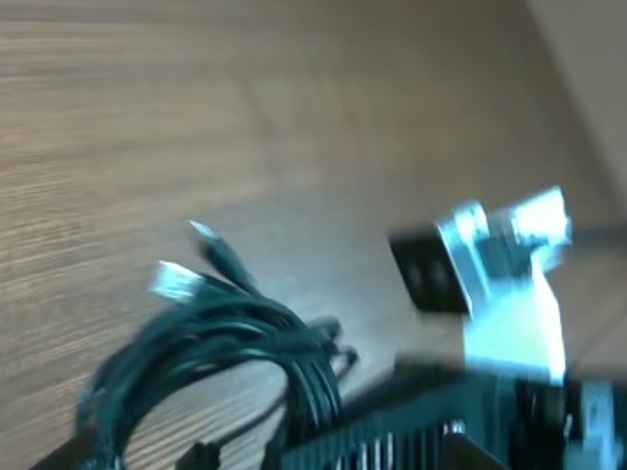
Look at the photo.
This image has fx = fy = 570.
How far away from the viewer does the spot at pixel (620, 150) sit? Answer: In this image, the depth of the spot at pixel (620, 150) is roughly 0.832 metres.
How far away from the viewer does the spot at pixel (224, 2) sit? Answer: In this image, the depth of the spot at pixel (224, 2) is roughly 0.490 metres.
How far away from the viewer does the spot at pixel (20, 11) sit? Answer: In this image, the depth of the spot at pixel (20, 11) is roughly 0.374 metres.
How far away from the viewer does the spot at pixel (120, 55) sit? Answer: In this image, the depth of the spot at pixel (120, 55) is roughly 0.409 metres.
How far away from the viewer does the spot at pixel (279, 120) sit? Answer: In this image, the depth of the spot at pixel (279, 120) is roughly 0.479 metres.
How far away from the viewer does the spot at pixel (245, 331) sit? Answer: In this image, the depth of the spot at pixel (245, 331) is roughly 0.199 metres.
